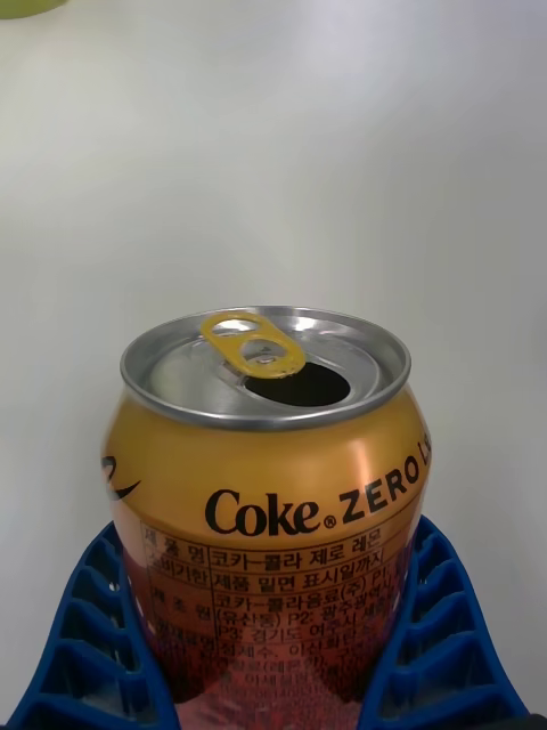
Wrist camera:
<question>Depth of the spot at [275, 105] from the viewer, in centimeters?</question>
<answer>I'd say 37.2 centimeters.</answer>
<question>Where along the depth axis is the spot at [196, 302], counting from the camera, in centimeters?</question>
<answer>It's 30.9 centimeters away.</answer>
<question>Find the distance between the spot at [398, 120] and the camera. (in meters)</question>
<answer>The spot at [398, 120] sits about 0.386 meters away.</answer>
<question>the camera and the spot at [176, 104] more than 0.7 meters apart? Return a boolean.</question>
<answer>false</answer>
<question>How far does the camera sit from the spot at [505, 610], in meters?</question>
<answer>Around 0.277 meters.</answer>
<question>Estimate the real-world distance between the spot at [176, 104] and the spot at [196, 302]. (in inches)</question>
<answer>About 6.9 inches.</answer>
